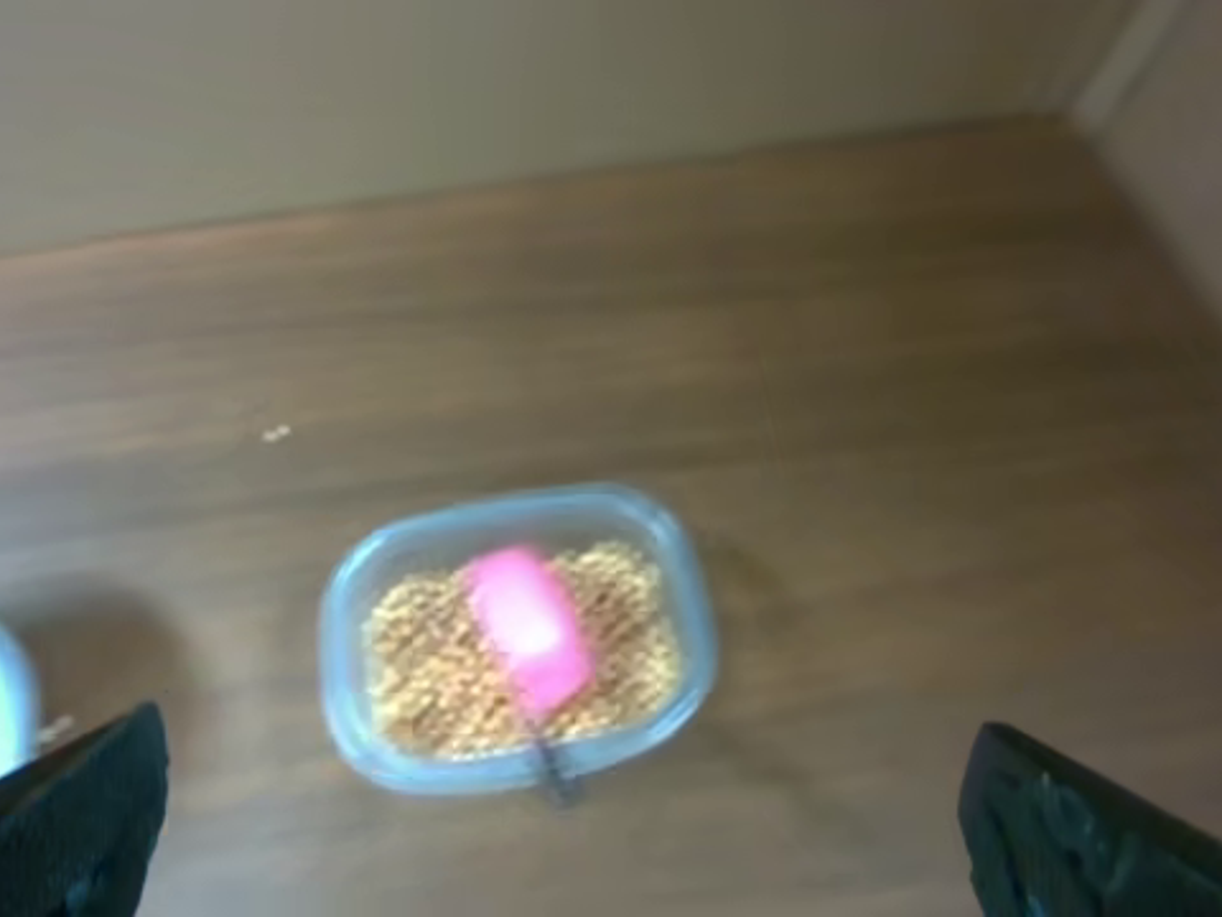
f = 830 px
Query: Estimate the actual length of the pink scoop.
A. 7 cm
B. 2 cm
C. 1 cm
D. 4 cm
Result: A. 7 cm
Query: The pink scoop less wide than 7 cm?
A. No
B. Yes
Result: B. Yes
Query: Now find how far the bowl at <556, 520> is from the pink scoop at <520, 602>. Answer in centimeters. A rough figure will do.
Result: 6 cm
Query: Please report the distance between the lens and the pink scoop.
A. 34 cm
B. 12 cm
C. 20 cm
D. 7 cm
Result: A. 34 cm
